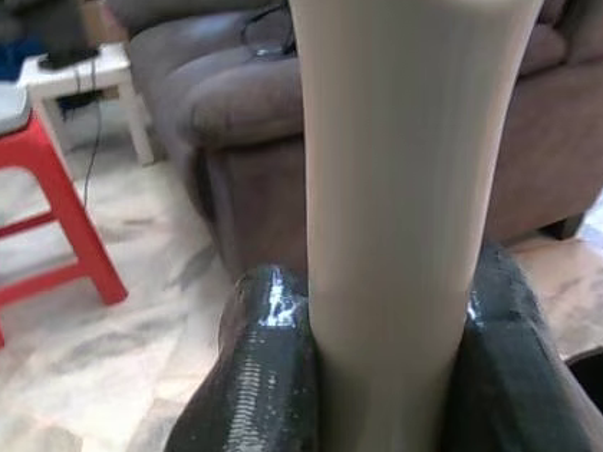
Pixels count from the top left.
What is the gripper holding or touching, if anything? A smooth, beige, tapered cylindrical object
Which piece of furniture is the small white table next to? The small white table is next to the brown sofa.
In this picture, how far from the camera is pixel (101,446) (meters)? 0.980 meters
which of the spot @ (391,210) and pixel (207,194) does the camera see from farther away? pixel (207,194)
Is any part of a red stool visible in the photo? Yes, part of a red stool is visible.
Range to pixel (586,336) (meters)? 1.056 meters
